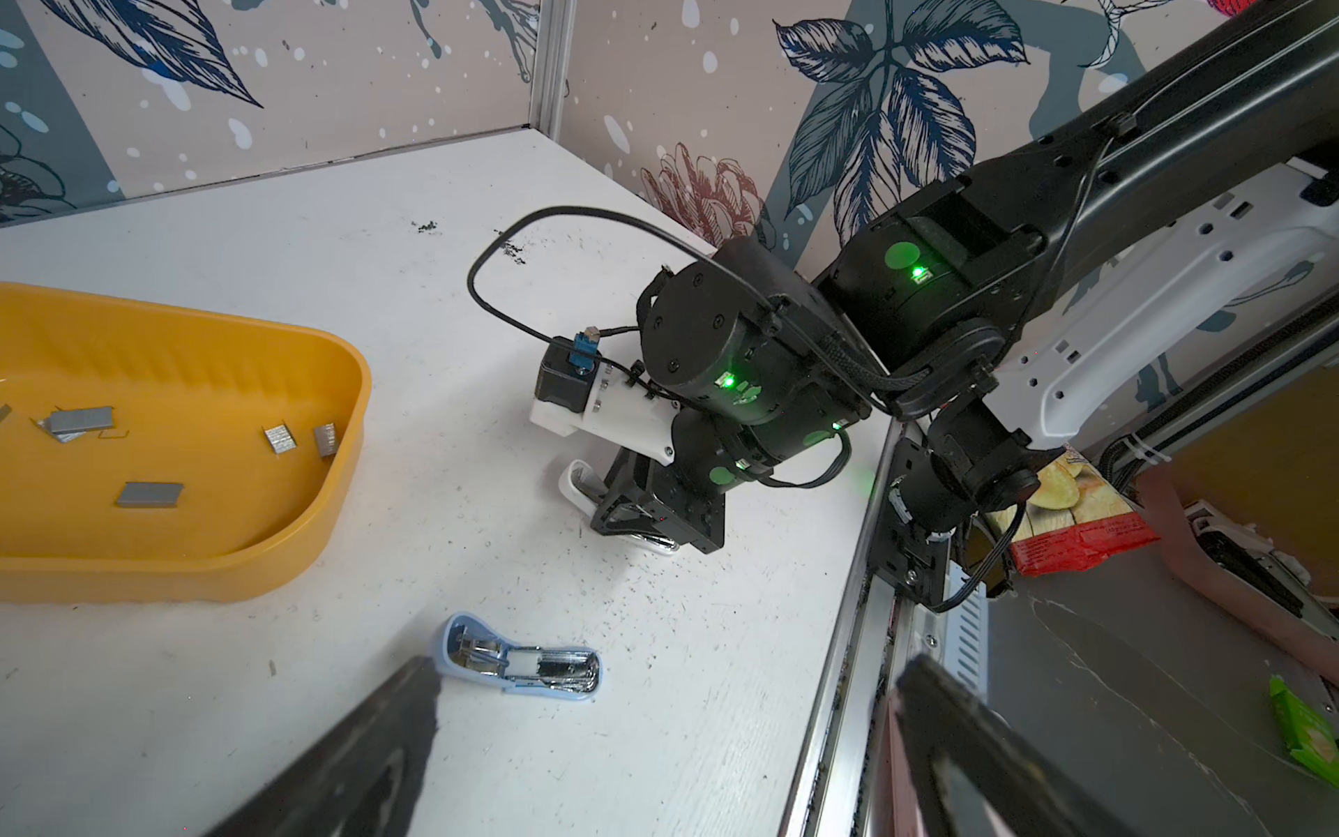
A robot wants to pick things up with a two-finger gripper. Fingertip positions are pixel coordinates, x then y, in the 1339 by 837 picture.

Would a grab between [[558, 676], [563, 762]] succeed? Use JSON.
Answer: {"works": false, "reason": "finger_hits_object"}

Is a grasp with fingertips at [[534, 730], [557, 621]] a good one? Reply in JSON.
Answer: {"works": true}

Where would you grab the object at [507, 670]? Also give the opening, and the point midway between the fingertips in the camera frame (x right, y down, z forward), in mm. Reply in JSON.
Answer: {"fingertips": [[522, 714], [531, 632]], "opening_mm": 43, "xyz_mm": [-85, 150, 287]}

